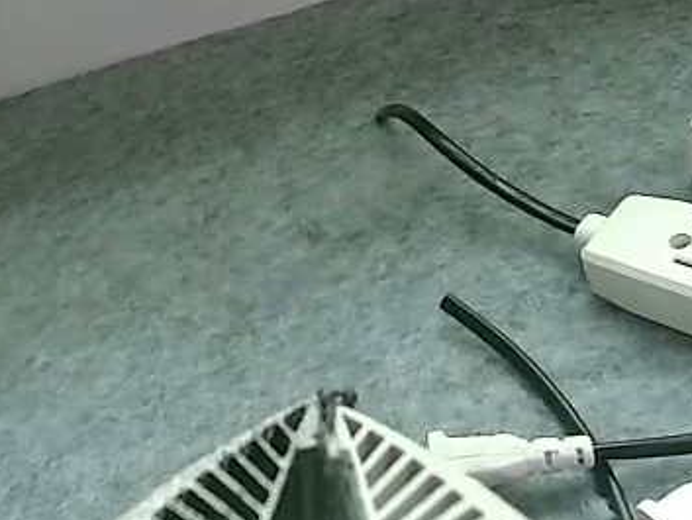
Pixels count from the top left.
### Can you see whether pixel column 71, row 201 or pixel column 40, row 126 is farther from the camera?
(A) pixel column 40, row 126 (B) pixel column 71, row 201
A

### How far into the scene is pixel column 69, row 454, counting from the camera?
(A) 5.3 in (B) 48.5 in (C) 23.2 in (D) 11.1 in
D

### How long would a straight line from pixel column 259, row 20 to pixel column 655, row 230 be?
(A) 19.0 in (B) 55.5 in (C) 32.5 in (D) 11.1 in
D

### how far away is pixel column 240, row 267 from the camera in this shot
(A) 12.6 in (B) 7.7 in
A

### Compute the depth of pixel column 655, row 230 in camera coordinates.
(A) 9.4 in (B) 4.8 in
A

